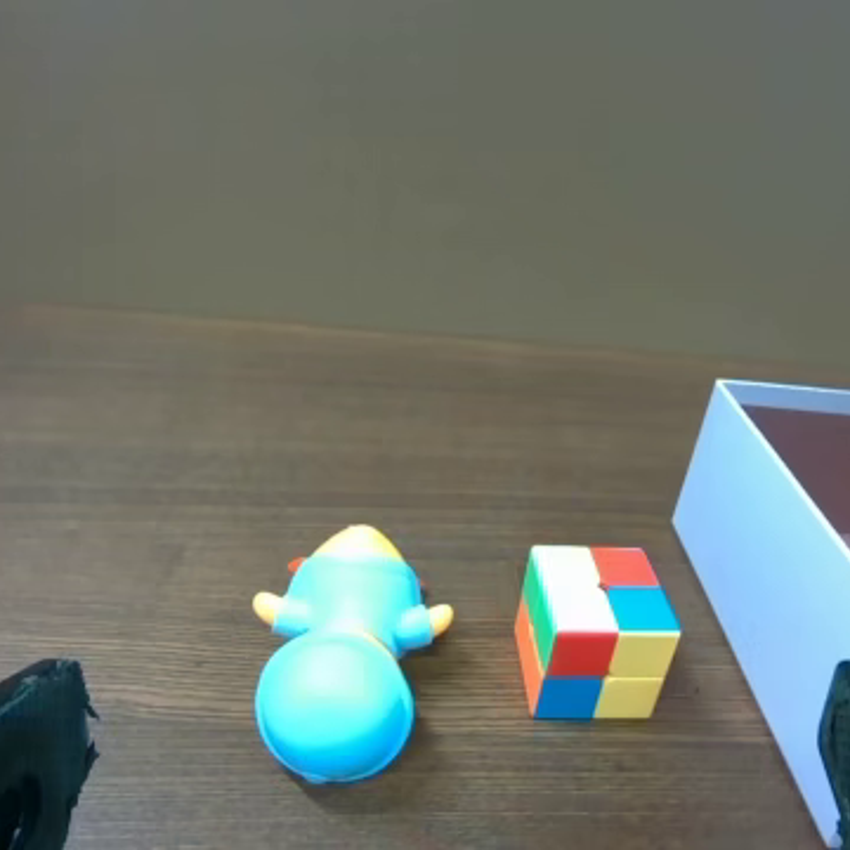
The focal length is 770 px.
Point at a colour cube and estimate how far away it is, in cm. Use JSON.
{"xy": [596, 624], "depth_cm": 28.2}
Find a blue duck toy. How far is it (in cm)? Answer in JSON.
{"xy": [334, 707], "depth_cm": 24.7}
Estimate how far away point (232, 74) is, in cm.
52.4
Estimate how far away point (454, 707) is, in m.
0.304
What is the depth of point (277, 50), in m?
0.518
